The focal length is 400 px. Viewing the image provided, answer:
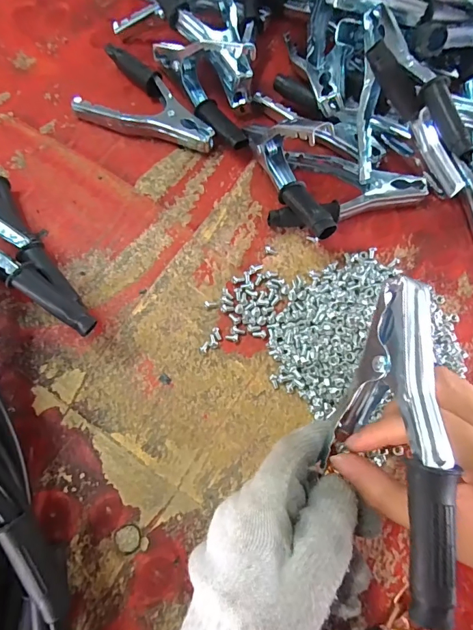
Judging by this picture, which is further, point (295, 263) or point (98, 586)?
point (295, 263)

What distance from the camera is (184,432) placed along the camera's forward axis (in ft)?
1.007

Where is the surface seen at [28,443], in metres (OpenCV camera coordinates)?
(-0.158, 0.098, 0.301)

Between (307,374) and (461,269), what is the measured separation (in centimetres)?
17.6

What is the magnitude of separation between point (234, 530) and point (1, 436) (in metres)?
0.170

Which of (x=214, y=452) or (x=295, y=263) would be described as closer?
(x=214, y=452)

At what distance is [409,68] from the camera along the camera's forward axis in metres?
0.310

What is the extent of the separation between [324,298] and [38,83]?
0.363 meters

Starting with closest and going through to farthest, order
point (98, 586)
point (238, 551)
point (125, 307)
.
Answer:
point (238, 551) < point (98, 586) < point (125, 307)

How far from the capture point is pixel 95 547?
0.920ft

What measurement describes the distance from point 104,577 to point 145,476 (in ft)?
0.226

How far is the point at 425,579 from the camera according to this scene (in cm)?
15.9

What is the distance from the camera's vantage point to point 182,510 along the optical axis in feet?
0.953

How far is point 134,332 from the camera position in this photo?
329mm

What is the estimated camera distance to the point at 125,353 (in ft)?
1.060

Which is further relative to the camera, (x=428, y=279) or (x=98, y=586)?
(x=428, y=279)

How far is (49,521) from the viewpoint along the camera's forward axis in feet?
0.933

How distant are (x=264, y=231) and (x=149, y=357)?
15.2 cm

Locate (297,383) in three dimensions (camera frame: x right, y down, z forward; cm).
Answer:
(4.9, 5.5, 31.5)

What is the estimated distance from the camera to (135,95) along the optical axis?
0.406m

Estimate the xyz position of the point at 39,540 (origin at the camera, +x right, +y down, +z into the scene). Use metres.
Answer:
(-0.117, 0.134, 0.236)

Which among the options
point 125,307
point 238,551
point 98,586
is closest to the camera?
point 238,551

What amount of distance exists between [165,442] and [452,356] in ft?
0.785
